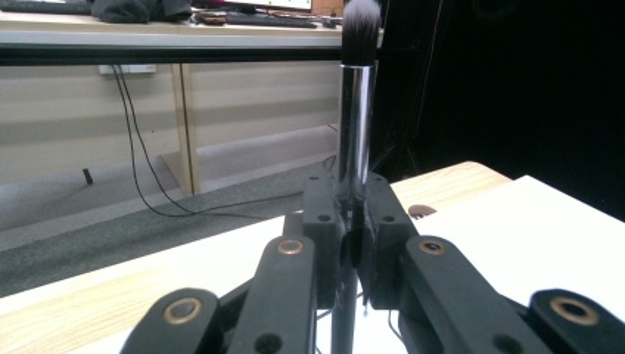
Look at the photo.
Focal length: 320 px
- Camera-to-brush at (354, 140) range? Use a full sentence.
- Measured from the camera, the brush at (354, 140) is 87 millimeters away.
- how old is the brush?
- can't tell from the photo
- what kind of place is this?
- Looks like an indoor office or lab, with desks and a grey floor.
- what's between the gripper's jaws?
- a brush, held upright
